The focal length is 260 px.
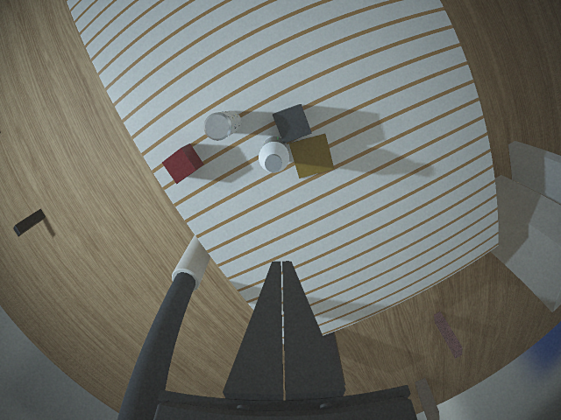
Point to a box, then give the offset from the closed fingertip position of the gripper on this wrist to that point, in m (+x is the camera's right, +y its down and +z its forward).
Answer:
(292, 123), offset (0.022, -0.210, 0.298)

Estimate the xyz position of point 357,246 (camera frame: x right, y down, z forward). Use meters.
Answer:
(0.215, 0.102, 0.698)

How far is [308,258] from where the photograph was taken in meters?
0.712

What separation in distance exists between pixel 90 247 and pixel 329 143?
1773 millimetres

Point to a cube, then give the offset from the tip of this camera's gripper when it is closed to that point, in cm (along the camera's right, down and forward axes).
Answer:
[182,163], offset (-21.8, -14.5, 35.0)

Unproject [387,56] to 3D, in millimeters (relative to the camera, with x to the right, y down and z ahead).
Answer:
(254, -363, 500)

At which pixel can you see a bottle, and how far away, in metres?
(273,155), 0.432 metres

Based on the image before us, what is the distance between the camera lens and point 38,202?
134.8cm

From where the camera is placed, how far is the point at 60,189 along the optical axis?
51.71 inches

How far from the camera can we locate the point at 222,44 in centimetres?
49.2

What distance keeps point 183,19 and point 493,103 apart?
1672 millimetres

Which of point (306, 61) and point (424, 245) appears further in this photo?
point (424, 245)

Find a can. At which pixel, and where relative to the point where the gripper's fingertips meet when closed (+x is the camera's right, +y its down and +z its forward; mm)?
(222, 124), offset (-106, -195, 251)

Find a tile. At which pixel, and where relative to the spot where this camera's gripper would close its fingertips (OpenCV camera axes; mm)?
[311,156], offset (72, -167, 403)

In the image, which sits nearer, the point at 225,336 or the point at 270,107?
the point at 270,107

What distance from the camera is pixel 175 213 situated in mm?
1387

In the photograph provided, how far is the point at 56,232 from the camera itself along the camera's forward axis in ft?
4.741

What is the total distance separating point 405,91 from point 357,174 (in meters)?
0.245

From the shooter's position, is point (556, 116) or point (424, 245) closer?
point (424, 245)

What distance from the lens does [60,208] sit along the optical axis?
1369mm

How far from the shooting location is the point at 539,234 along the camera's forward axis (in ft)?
2.637

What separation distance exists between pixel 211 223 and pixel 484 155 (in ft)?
2.669
